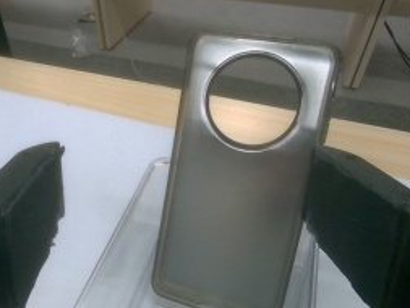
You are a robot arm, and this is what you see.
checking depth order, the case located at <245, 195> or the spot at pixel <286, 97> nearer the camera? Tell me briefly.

the case located at <245, 195>

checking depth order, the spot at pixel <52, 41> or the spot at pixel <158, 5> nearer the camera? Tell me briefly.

the spot at pixel <52, 41>

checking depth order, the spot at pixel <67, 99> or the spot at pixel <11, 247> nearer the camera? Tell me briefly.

the spot at pixel <11, 247>

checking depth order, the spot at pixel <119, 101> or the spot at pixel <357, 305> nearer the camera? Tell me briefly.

the spot at pixel <357, 305>

